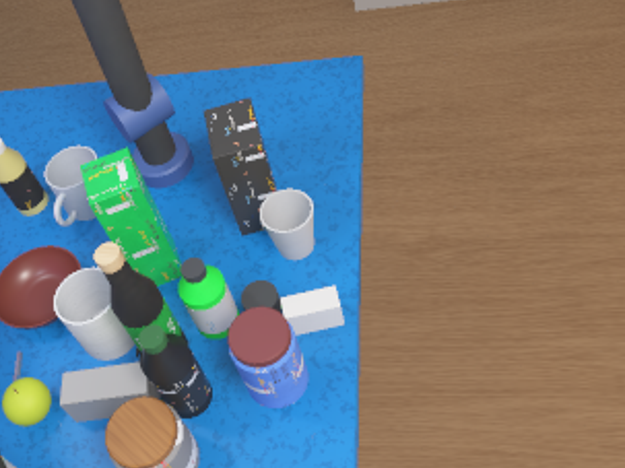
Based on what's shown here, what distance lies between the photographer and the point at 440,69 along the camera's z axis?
242.2 centimetres

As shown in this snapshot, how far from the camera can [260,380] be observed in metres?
0.882

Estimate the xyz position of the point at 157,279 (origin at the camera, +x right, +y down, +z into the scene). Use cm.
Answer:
(-21.8, 6.3, 106.7)

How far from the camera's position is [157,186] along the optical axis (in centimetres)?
117.8

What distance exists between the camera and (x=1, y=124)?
133.0 centimetres

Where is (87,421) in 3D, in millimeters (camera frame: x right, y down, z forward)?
(-290, 241, 974)

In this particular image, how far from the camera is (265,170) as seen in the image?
100.9cm

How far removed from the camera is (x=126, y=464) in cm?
83.0

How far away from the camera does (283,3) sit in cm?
272.7

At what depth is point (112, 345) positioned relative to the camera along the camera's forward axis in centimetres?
99.6

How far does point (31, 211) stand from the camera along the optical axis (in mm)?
1185
